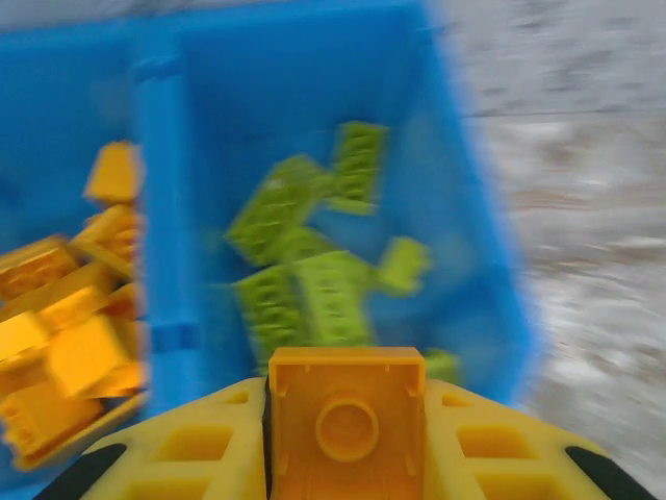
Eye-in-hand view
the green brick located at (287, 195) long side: 8.2 cm
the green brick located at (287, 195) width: 3.5 cm
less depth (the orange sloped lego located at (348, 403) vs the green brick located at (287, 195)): The orange sloped lego
